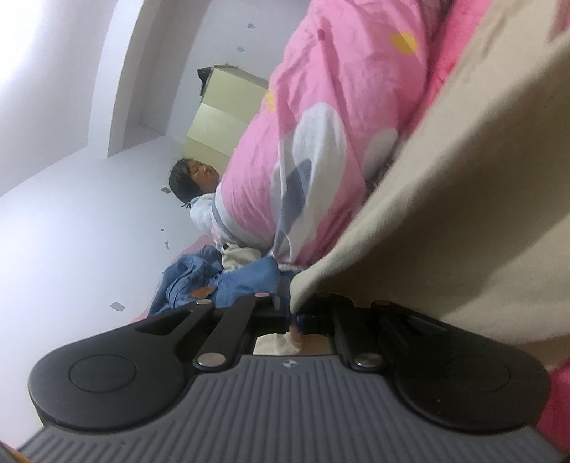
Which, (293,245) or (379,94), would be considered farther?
(293,245)

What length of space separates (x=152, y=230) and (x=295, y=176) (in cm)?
203.1

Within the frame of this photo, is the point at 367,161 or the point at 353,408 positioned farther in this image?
the point at 367,161

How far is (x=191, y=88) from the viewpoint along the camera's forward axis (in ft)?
9.23

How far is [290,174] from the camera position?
437mm

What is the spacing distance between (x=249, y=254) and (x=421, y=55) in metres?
0.55

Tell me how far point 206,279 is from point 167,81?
3232 mm

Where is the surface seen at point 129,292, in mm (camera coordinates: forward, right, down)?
(1547, -1097, 450)

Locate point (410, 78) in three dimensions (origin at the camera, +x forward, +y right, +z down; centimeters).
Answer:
(36.5, 20.3, -24.7)

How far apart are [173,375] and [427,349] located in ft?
0.22

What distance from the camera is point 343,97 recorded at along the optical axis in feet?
1.27

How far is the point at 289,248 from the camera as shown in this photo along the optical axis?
492 millimetres

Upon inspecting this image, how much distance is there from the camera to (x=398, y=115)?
1.246ft

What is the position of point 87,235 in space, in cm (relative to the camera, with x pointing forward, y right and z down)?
(168.2, -160.9, 7.7)

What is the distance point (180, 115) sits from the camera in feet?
10.02

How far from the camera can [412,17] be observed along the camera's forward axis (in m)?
0.36

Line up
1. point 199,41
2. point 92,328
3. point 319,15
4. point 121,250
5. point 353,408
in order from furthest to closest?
point 199,41 > point 121,250 > point 92,328 > point 319,15 > point 353,408

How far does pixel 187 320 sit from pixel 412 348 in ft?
0.23

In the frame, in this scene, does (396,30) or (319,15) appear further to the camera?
(319,15)

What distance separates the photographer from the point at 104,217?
1.90m

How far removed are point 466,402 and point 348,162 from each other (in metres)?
0.40

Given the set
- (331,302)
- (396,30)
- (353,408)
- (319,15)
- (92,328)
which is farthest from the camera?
(92,328)

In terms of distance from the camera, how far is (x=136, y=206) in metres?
2.19
